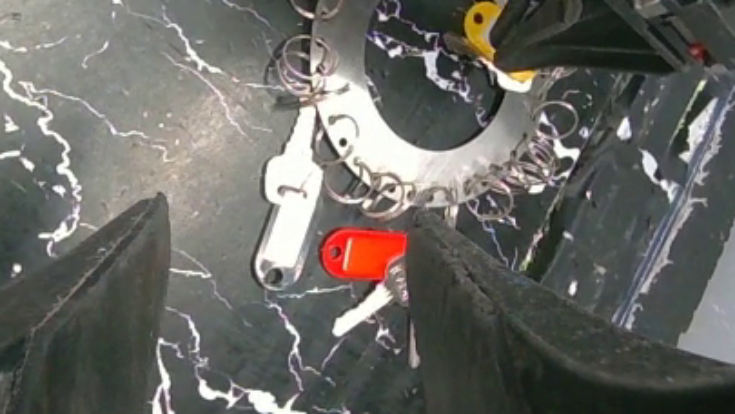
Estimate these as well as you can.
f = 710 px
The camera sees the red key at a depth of 317 mm.
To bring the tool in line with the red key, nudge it right.
